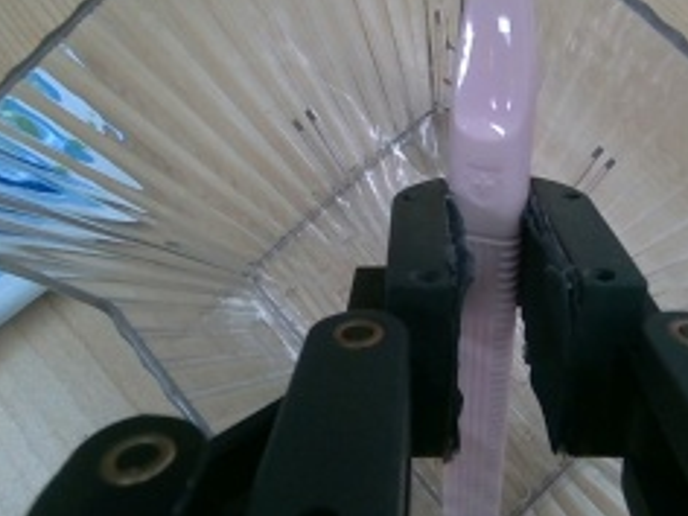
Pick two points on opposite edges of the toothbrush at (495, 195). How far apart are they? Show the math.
True span ≈ 1.0 cm
Endpoints: (453, 191), (526, 198)
Span in the image = sqrt((526 - 453)^2 + (198 - 191)^2) = 73 px
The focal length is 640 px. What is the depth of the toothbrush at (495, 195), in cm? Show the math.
Distance = focal length * true span / span in the image = 640 * 1.0 / 73 = 8.8 cm
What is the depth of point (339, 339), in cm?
7.0
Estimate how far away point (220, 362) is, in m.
0.174
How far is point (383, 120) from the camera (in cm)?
17.6
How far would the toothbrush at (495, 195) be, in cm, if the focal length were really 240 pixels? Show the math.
Distance = focal length * true span / span in the image = 240 * 1.0 / 73 = 3.3 cm
